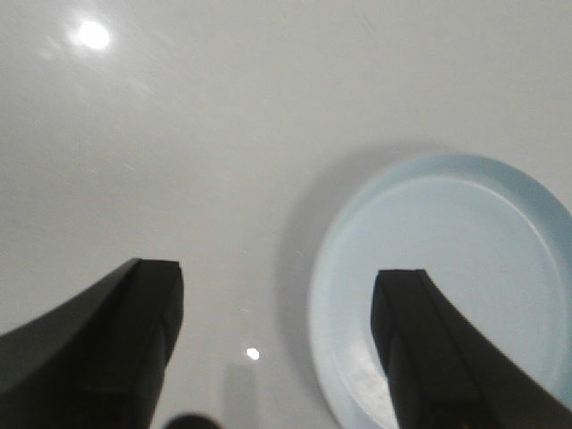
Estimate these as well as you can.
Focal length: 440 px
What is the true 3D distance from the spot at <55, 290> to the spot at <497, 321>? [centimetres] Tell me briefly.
About 25.1 cm apart.
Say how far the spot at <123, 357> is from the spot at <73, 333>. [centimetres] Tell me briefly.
roughly 1.0 cm
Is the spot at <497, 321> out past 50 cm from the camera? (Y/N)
N.
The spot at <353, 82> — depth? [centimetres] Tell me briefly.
I'd estimate 26.5 cm.
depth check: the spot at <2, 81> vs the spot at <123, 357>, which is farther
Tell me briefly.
The spot at <2, 81> is further.
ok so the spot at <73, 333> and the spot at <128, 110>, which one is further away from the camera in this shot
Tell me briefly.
I'd go with the spot at <128, 110>.
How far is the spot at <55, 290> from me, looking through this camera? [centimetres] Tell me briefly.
Roughly 22.8 cm.
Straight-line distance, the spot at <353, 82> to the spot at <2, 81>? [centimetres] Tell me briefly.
Just about 19.1 cm.
